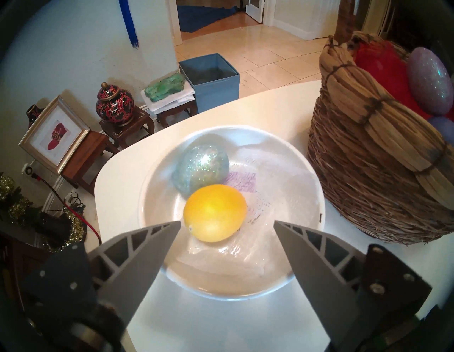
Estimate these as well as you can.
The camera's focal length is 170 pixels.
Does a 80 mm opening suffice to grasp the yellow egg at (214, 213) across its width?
Yes.
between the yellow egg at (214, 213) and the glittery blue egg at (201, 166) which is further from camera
The glittery blue egg.
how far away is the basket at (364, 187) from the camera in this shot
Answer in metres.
Approximately 0.118 m.
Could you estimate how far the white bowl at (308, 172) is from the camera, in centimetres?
Approximately 13.4 cm.
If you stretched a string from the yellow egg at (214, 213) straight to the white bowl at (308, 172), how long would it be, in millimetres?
Approximately 81 mm.
